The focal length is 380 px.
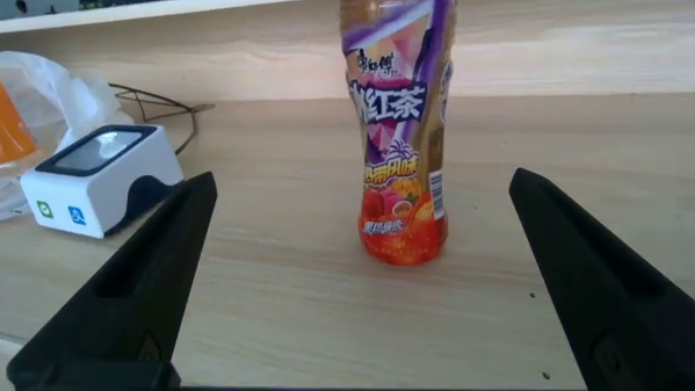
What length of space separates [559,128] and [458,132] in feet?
0.37

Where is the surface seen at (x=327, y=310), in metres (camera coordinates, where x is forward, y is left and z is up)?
(0.237, 0.012, -0.072)

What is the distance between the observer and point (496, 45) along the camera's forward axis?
50.9 cm

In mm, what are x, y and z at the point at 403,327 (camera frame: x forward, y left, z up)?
(220, -32, -77)

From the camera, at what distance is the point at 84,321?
68 mm

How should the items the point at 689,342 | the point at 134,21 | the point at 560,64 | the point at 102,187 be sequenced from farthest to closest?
1. the point at 134,21
2. the point at 560,64
3. the point at 102,187
4. the point at 689,342

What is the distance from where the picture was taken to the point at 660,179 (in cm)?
32.7

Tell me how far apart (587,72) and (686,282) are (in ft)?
1.17

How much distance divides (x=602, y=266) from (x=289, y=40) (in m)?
0.55

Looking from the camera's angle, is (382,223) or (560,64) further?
(560,64)

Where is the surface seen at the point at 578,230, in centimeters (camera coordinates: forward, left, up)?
(9.2, -5.5, -0.8)

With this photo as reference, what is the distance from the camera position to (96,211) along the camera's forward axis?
31.6 centimetres

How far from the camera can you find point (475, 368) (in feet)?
0.64

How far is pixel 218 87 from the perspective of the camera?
64.3 cm

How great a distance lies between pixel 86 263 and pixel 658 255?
0.41 meters

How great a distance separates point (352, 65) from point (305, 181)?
0.614 feet

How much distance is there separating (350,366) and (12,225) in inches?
14.38

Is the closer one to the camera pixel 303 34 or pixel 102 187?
pixel 102 187

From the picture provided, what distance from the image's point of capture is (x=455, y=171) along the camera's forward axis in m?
0.38

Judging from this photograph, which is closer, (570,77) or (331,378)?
(331,378)

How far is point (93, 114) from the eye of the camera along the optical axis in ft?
1.50

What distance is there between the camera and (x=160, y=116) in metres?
0.64

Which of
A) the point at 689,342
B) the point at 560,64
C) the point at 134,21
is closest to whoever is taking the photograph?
the point at 689,342
